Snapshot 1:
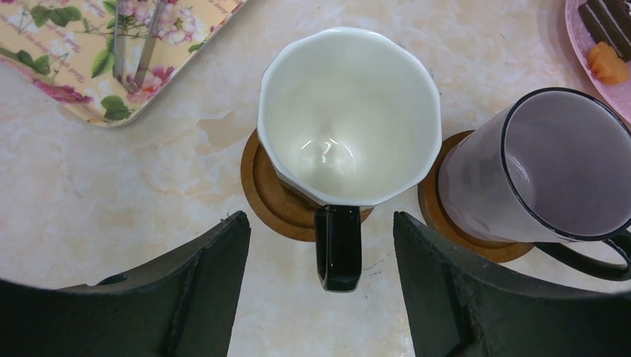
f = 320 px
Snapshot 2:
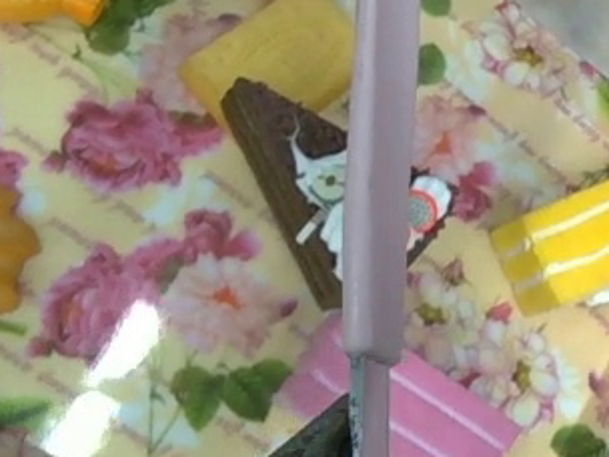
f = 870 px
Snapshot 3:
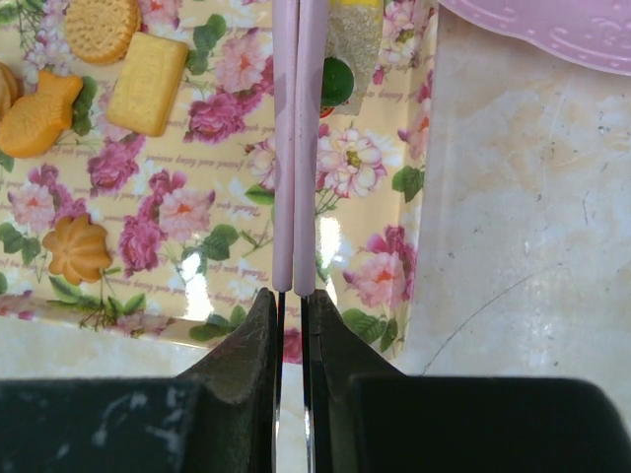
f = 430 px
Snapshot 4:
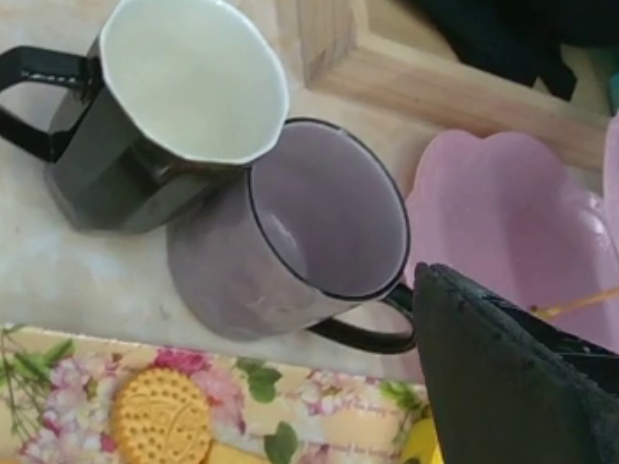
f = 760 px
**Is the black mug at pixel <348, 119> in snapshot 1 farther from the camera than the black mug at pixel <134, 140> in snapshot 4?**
no

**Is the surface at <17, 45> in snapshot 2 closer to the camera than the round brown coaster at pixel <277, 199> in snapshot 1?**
no

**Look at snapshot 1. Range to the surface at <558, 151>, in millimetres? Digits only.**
224

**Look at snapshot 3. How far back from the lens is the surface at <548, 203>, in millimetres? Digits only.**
210

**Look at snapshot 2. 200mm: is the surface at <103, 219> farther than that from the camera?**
yes

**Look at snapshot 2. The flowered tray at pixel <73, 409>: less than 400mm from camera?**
yes

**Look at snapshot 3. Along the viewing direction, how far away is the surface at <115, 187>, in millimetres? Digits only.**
254

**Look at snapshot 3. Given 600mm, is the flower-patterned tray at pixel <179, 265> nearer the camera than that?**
yes

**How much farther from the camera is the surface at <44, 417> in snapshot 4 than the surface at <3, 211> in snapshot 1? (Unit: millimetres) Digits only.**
98

